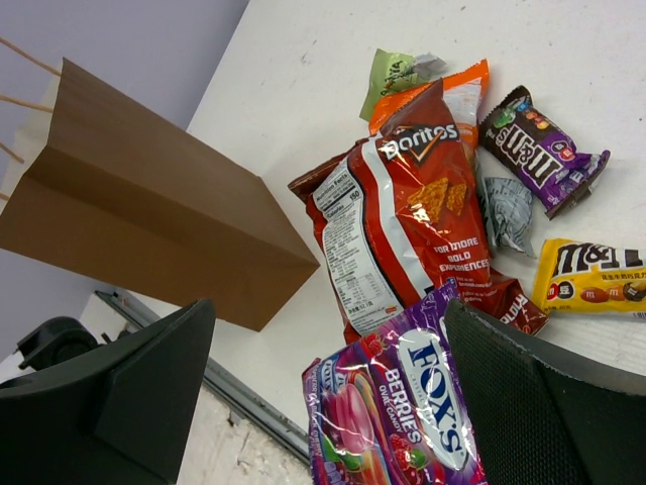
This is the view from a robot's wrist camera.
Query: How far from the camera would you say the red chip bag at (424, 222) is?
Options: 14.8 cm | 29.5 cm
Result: 29.5 cm
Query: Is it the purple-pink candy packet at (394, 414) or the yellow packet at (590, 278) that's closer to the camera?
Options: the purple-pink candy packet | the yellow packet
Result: the yellow packet
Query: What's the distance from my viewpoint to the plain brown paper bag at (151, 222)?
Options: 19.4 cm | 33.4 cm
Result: 33.4 cm
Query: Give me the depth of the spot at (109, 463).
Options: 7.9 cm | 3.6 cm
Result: 7.9 cm
